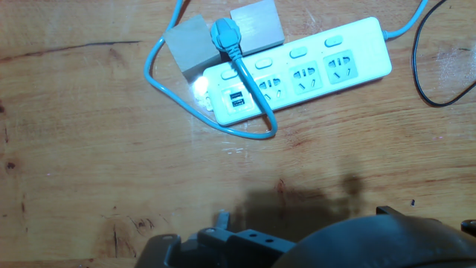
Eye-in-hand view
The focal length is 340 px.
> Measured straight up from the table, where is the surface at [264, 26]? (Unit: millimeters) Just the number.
49
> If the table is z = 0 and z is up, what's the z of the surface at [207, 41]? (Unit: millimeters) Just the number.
48
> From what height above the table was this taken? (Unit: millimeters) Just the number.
425
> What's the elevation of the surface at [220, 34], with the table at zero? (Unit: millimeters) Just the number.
70
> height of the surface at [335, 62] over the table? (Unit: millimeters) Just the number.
31
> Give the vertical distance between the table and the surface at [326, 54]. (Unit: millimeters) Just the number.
31
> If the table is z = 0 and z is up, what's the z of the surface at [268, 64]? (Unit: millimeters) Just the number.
33
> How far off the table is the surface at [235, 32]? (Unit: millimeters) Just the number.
69
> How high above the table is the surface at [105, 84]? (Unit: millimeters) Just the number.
0
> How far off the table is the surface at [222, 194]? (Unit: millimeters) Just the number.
0
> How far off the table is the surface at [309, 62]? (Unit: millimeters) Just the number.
31
